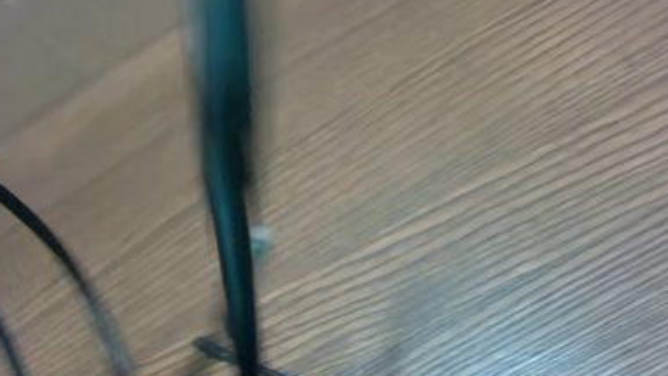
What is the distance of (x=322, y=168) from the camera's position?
41.3cm

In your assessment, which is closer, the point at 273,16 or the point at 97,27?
the point at 273,16

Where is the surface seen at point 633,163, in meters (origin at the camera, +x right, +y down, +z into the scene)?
(0.170, -0.014, 0.320)

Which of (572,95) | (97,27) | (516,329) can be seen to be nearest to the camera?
(516,329)

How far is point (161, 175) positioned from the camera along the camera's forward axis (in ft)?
1.588

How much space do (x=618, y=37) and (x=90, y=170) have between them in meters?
0.449

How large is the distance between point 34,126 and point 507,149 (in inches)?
20.16

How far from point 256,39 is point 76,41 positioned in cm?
20.1

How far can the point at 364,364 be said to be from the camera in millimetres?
311

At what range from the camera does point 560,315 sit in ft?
0.935

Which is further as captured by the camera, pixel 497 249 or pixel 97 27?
pixel 97 27

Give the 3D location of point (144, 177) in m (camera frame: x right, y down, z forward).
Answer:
(-0.163, -0.008, 0.492)

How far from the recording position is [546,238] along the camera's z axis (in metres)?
0.313

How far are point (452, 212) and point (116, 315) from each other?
0.252 metres

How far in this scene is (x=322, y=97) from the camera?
461mm

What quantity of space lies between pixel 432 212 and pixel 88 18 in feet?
1.421

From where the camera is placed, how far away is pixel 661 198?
301 millimetres

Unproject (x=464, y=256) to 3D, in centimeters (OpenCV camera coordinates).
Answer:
(7.6, 4.0, 32.7)

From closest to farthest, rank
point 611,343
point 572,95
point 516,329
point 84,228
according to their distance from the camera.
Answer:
point 611,343, point 516,329, point 572,95, point 84,228

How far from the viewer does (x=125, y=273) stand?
0.430 m

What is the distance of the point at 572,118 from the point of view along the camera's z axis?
35.4 cm

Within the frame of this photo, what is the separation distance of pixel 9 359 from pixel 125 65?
327 mm

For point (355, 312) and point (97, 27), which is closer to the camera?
point (355, 312)
